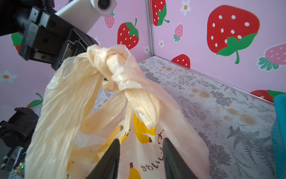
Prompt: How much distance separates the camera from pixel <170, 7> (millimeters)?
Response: 568mm.

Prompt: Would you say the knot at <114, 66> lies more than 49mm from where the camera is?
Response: Yes.

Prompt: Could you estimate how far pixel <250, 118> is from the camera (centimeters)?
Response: 32.7cm.

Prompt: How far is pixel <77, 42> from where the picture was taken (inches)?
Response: 5.6in.

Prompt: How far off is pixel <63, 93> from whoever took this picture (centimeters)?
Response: 10.5cm.

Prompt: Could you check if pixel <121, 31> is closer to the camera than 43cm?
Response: No.

